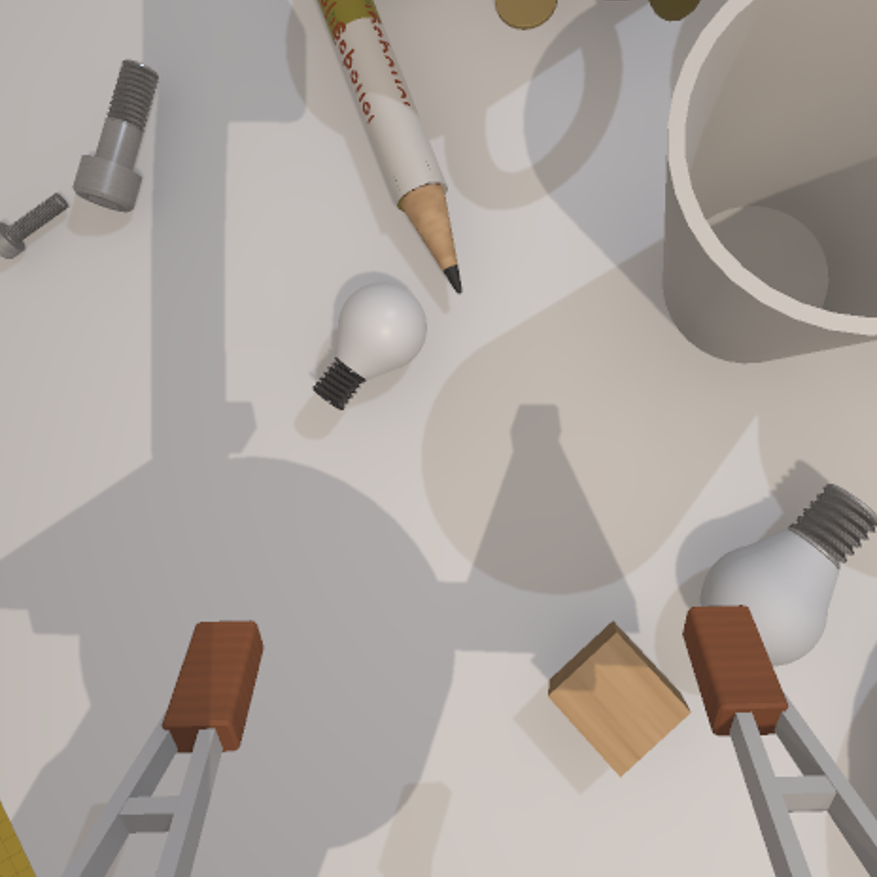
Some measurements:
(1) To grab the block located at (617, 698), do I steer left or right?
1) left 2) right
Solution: 2)
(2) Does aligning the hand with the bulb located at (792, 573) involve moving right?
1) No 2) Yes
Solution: 2)
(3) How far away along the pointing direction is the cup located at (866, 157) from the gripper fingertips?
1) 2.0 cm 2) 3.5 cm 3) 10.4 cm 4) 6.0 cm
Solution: 3)
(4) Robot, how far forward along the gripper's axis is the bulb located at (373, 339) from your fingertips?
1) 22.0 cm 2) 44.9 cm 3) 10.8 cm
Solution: 3)
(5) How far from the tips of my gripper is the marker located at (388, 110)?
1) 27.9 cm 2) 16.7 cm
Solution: 2)
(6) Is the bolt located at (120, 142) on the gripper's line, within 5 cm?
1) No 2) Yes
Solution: 1)
